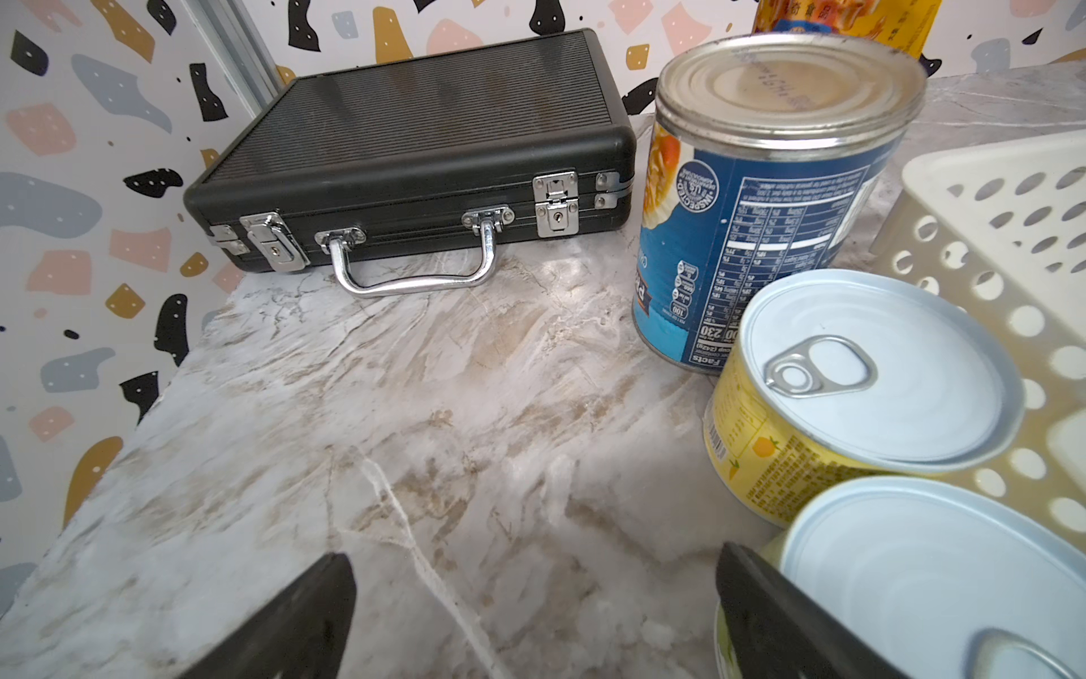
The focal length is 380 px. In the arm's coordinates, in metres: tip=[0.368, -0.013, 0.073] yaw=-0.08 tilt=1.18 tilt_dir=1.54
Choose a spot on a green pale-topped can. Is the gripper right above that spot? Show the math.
Green pale-topped can: pixel (940, 587)
Where the gripper would land: (556, 614)
Error right in the image ~ 0.093 m
Error up in the image ~ -0.005 m (measured parallel to the ground, though from here the point appears above the landing spot)
Image right, in the arm's axes = (cos(yaw), sin(yaw)) = (cos(-0.08), sin(-0.08)) = (0.997, -0.080)
Image up, in the arm's axes = (-sin(yaw), cos(yaw)) = (0.080, 0.997)
Move = error right * image right + error up * image up = 0.093 * (0.997, -0.080) + (-0.005) * (0.080, 0.997) = (0.092, -0.012) m
Target = tip + move = (0.368, -0.013) + (0.092, -0.012) = (0.460, -0.025) m
Distance to move = sqrt(0.092**2 + (-0.012)**2) = 0.093 m
Lined up (within 0.02 m)? 0.093 >= 0.02, so no
